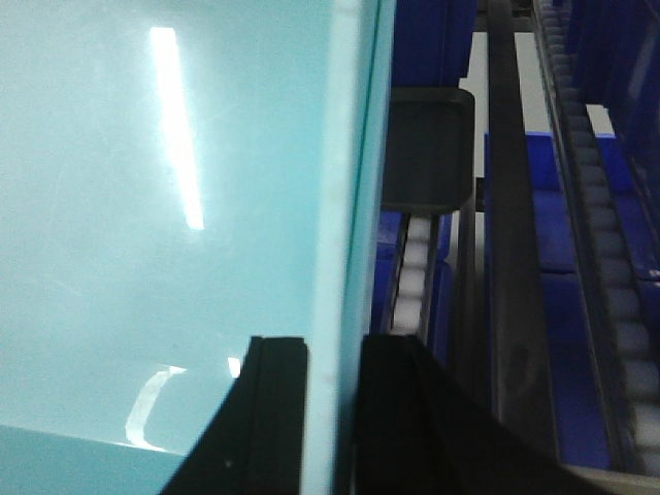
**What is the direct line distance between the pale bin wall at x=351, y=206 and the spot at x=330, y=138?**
approx. 15 millimeters

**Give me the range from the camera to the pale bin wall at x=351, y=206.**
approx. 107 millimeters

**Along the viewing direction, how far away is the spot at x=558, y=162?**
approx. 598 millimeters

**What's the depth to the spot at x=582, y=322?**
approx. 436 millimeters

